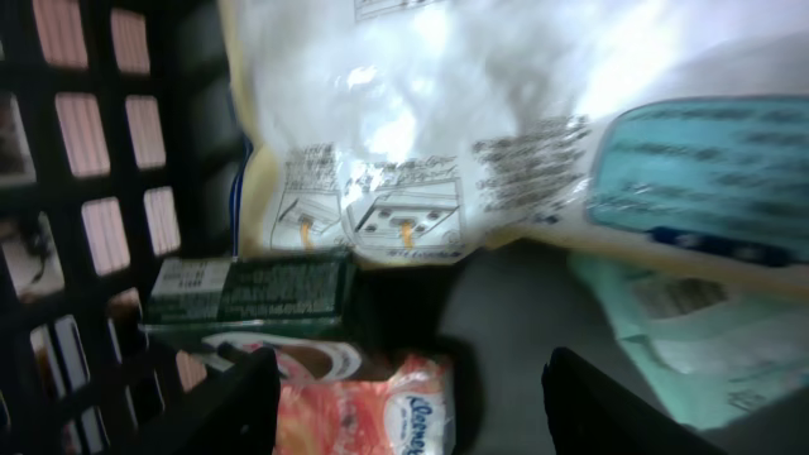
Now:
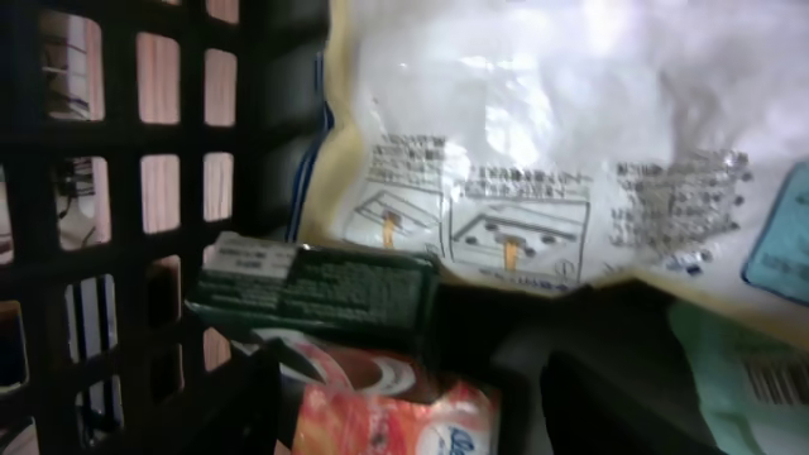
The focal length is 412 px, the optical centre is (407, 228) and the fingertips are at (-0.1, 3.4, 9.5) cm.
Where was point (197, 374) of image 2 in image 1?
[177, 395]
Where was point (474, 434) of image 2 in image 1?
[429, 398]
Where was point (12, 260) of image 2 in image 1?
out of view
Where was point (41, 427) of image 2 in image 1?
out of view
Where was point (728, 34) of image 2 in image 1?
[537, 21]
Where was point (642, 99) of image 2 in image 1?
[478, 86]
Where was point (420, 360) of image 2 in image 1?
[351, 340]
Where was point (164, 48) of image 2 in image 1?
[85, 103]
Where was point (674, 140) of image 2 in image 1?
[515, 115]
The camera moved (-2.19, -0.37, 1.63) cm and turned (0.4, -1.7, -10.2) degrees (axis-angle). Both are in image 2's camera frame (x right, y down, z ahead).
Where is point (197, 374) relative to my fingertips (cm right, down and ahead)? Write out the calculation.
Same point in image 1: (177, 395)
Lens distortion: small
Without the rotation = (177, 395) rotated by (-0.4, 1.7, 10.2) degrees = (167, 354)
Shift in x = 167 - 197 = -30 px
Pixels from centre = 167 - 407 = -240 px
Depth = (focal length * move right - pixels from centre * move ahead) / shift = (412 * (-2.19) - (-240) * 1.63) / (-30) = (-902.28 - (-391.2)) / (-30) = -511.08 / (-30) = 17.0 cm
Right of the camera ~ -8.8 cm
Down from the camera ~ 6.1 cm
Offset = (right, down, depth) - fingertips = (-8.8, 6.1, 17.0) - (-0.1, 3.4, 9.5) = (-8.7, 2.7, 7.5) cm
Is that point where the fingertips would close? no
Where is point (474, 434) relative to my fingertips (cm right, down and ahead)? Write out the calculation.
Same point in image 1: (429, 398)
Lens distortion: small
Without the rotation = (429, 398) rotated by (-0.4, 1.7, 10.2) degrees = (410, 404)
Shift in x = 410 - 474 = -64 px
Pixels from centre = 410 - 407 = 3 px
Depth = (focal length * move right - pixels from centre * move ahead) / shift = (412 * (-2.19) - 3 * 1.63) / (-64) = (-902.28 - 4.89) / (-64) = -907.17 / (-64) = 14.2 cm
Right of the camera = (x - centre x) * depth / focal length = (474 - 407) * 14.2 / 412 = 2.3 cm
Down from the camera = (y - centre y) * depth / focal length = (434 - 228) * 14.2 / 412 = 7.1 cm
Offset = (right, down, depth) - fingertips = (2.3, 7.1, 14.2) - (-0.1, 3.4, 9.5) = (2.4, 3.7, 4.7) cm
Is that point where the fingertips would close? no
